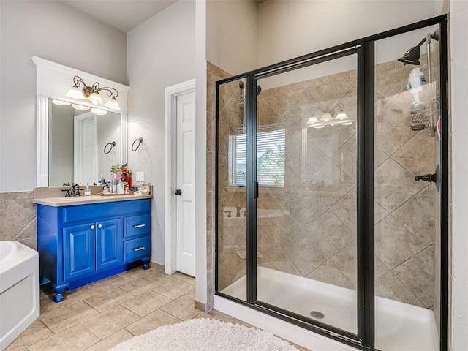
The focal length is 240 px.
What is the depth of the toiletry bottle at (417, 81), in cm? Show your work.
Edge pixels: (416, 67), (416, 92)
True size ≈ 16.8 cm
Apparent size = 92 - 67 = 25 px
Depth = focal length * true size / apparent size = 240 * 16.8 / 25 = 161.3 cm
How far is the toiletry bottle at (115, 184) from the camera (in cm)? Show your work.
Edge pixels: (114, 172), (114, 193)
True size ≈ 25.9 cm
Apparent size = 193 - 172 = 21 px
Depth = focal length * true size / apparent size = 240 * 25.9 / 21 = 296.0 cm
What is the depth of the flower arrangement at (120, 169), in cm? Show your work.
Edge pixels: (110, 170), (131, 170)
True size ≈ 27.6 cm
Apparent size = 131 - 110 = 21 px
Depth = focal length * true size / apparent size = 240 * 27.6 / 21 = 315.4 cm
